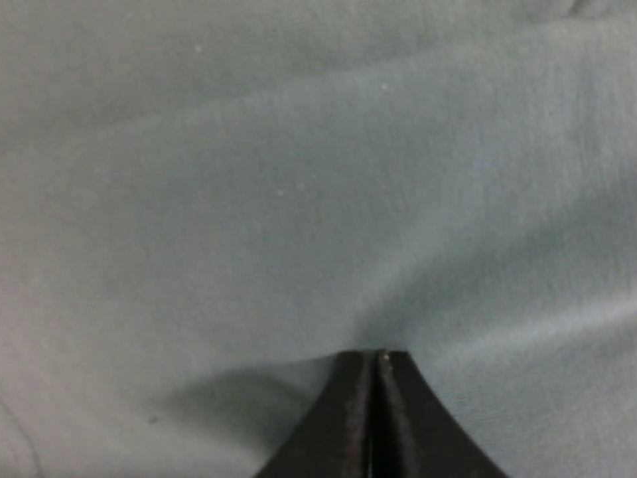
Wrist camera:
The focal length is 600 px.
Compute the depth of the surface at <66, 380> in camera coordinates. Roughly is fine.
Maybe 13 cm.

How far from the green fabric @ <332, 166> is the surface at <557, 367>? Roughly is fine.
That's roughly 6 cm.

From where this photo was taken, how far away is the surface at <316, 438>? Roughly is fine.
Looks like 8 cm.

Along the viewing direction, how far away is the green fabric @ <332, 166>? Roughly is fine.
11 cm or so.

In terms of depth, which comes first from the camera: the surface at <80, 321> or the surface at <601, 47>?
I'd say the surface at <601, 47>.

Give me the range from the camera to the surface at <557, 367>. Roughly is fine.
11 cm or so.

